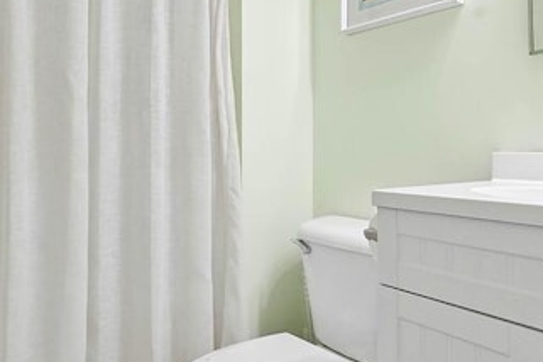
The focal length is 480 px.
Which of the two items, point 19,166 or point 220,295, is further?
point 220,295

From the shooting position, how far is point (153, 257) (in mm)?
1437

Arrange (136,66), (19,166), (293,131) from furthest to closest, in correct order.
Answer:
1. (293,131)
2. (136,66)
3. (19,166)

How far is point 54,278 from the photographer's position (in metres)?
1.30

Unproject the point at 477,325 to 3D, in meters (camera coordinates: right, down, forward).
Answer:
(0.33, 0.23, 0.80)

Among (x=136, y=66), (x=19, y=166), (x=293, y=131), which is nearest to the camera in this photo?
(x=19, y=166)

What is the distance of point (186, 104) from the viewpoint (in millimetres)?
1511

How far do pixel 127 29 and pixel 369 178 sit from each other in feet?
2.97

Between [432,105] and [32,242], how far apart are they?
3.87 feet

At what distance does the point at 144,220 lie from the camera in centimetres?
146

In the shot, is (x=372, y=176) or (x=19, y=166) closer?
(x=19, y=166)

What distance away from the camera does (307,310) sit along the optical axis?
169 centimetres

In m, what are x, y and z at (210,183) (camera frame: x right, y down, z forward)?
(-0.20, 0.00, 1.53)

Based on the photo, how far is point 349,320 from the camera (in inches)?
54.7

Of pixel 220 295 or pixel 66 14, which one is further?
pixel 220 295

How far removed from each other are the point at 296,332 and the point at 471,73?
3.55 feet

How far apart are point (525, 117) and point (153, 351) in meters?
1.22

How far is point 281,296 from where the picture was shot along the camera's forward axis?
175 centimetres

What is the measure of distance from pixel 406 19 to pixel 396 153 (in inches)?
16.2

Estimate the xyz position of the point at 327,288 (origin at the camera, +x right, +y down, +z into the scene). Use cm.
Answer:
(16, 31, 144)

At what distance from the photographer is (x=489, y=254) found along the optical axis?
2.57 ft

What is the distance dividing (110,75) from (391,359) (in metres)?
1.04

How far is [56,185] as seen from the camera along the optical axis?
1295 millimetres
